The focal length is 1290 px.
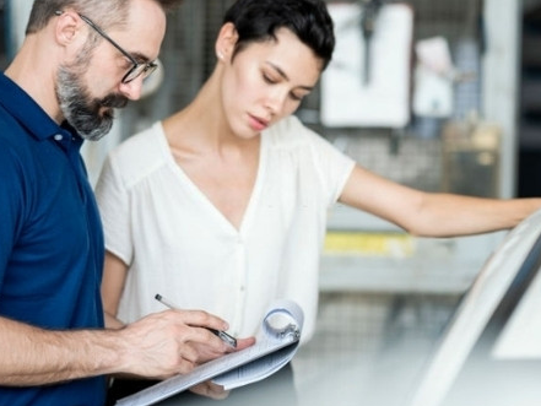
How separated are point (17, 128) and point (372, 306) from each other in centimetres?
288

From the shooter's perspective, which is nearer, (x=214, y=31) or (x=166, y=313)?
(x=166, y=313)

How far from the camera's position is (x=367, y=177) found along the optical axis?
3202 mm

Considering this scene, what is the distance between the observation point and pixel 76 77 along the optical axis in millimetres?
2336

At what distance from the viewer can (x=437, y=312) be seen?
4.93 meters

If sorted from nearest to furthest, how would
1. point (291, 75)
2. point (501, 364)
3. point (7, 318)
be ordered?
point (501, 364)
point (7, 318)
point (291, 75)

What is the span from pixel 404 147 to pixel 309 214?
189cm

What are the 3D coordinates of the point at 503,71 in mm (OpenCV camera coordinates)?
(865, -487, 4784)

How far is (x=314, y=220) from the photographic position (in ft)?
10.1

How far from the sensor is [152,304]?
9.68ft

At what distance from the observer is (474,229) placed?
3.18 meters

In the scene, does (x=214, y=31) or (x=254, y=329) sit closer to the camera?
(x=254, y=329)

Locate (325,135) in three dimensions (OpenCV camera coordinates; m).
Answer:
(0.21, -0.26, 4.93)

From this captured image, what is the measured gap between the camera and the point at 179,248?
2935 mm

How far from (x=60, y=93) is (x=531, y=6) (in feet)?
18.4

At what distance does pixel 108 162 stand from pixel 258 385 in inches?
24.8

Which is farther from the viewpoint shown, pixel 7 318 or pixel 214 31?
pixel 214 31

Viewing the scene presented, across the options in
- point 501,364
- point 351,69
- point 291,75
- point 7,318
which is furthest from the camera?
point 351,69

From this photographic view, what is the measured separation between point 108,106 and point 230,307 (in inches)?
29.5

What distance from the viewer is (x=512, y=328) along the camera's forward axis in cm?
183

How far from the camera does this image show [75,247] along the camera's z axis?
2.30 meters

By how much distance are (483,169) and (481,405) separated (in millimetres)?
3115

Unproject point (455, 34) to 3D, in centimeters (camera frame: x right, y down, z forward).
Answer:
(70, -63, 486)
